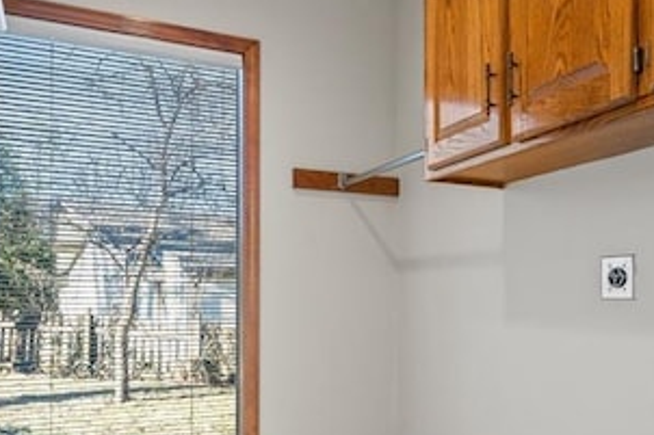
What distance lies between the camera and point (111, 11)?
2620mm

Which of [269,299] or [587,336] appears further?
[269,299]

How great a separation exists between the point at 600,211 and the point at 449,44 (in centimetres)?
67

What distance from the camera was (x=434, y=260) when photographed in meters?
2.71

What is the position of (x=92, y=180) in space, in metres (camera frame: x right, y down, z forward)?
(-0.89, -0.12, 2.56)

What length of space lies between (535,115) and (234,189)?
1.46 meters

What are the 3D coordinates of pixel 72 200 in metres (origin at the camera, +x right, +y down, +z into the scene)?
(-0.95, -0.05, 2.52)

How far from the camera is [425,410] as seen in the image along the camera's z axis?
2666 millimetres

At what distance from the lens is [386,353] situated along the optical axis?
9.49 ft

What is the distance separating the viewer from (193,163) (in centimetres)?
273

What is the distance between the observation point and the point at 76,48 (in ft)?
8.57

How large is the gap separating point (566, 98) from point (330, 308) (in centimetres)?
154

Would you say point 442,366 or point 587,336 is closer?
point 587,336

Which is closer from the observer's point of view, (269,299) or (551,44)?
(551,44)

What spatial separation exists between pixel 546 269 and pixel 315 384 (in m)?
1.18

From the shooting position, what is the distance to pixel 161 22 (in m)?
2.70

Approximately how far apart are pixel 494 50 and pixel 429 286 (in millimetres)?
1185

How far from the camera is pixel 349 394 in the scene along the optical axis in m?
2.80

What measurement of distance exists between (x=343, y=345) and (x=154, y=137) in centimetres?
116

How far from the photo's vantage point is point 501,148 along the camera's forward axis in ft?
5.81

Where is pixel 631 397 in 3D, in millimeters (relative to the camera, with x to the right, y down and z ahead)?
(835, 492, 1666)
